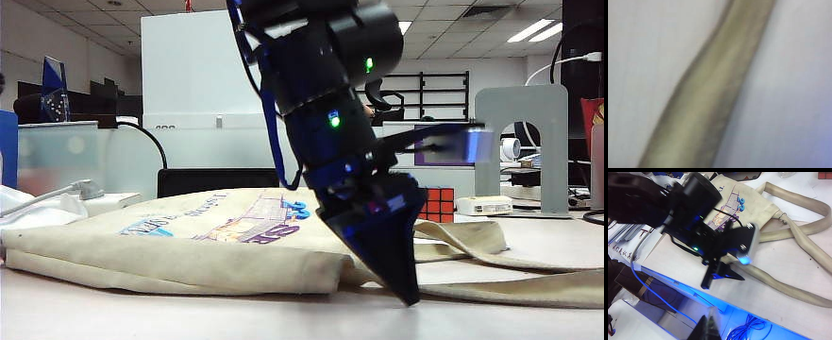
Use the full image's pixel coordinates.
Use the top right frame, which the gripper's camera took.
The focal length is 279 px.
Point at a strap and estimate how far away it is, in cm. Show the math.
Position in the image: (702, 105)
Edges: (670, 100), (726, 124)
Size in pixels = sqrt((726 - 670)^2 + (124 - 100)^2) = 61 px
True size ≈ 2.3 cm
Distance = focal length * true size / size in pixels = 279 * 2.3 / 61 = 10.5 cm
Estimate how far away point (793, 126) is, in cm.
10.5
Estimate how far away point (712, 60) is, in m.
0.099
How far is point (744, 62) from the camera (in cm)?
10.0
